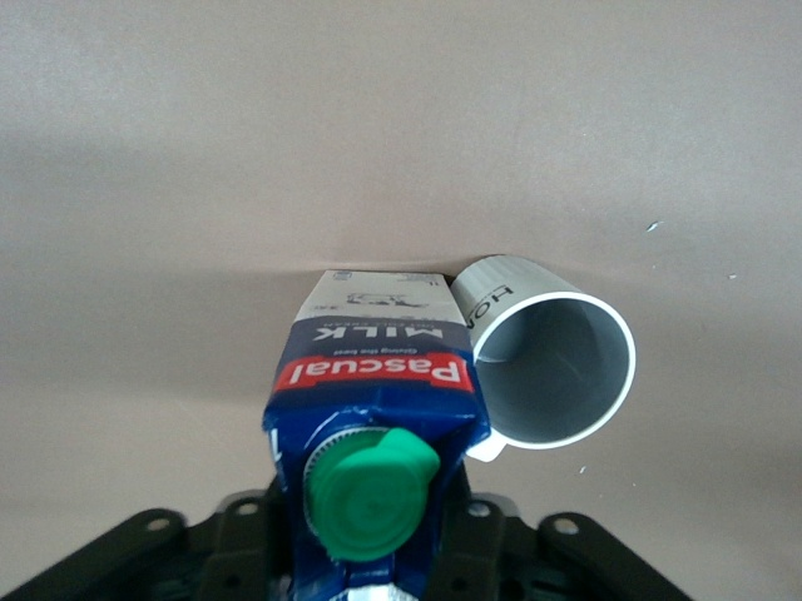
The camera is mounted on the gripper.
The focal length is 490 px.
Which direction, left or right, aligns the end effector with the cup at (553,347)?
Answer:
right
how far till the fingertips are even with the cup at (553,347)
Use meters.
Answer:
0.140 m
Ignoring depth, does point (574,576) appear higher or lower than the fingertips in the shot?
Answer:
lower
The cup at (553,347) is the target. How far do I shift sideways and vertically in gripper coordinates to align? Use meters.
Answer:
right by 0.102 m, up by 0.024 m
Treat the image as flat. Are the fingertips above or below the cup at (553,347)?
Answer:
below
